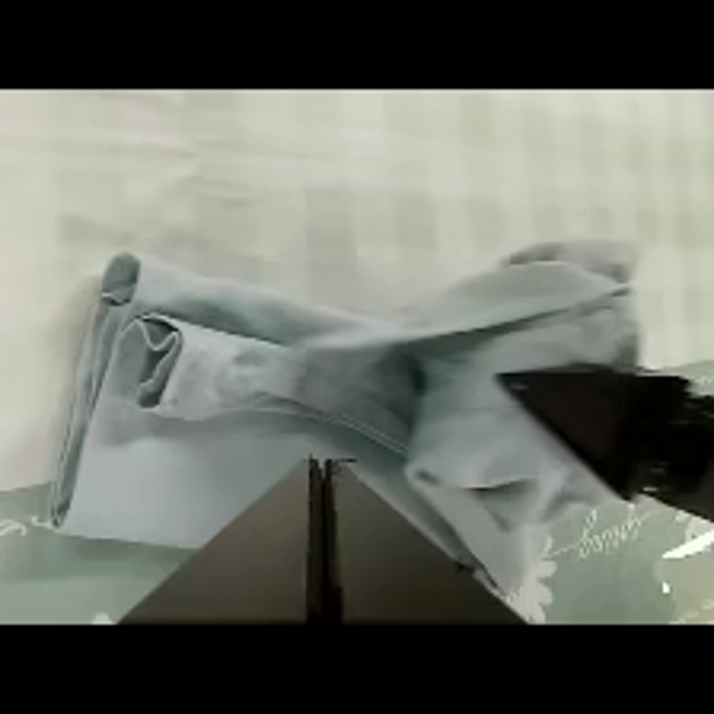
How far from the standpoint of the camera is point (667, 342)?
74.0 centimetres

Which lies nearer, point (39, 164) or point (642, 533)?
point (39, 164)

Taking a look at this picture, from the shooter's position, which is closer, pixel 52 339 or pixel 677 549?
pixel 52 339

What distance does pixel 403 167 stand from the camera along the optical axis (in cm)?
53.2

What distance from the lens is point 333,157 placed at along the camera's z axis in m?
0.494

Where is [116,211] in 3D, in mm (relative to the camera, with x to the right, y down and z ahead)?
(-113, -83, 401)

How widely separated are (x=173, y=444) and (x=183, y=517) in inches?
1.56

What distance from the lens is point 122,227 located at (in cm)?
40.3

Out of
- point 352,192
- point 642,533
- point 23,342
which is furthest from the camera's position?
point 642,533

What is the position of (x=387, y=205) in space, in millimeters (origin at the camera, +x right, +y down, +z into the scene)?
(37, -112, 521)

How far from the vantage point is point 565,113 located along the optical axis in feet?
2.150

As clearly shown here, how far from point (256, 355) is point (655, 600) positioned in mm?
484

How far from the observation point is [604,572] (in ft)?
2.141

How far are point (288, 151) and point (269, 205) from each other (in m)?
0.039

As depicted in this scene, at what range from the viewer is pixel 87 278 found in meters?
0.390

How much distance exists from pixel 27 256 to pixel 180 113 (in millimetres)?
122

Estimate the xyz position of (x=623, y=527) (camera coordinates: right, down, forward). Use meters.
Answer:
(0.255, 0.139, 0.674)

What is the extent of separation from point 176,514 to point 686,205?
2.054 feet

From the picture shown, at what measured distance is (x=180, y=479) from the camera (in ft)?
1.348

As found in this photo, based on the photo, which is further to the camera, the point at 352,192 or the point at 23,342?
the point at 352,192

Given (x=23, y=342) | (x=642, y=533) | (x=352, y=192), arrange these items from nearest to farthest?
(x=23, y=342), (x=352, y=192), (x=642, y=533)

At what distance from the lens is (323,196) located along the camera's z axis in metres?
0.487

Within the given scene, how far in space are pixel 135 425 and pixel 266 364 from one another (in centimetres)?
7.9
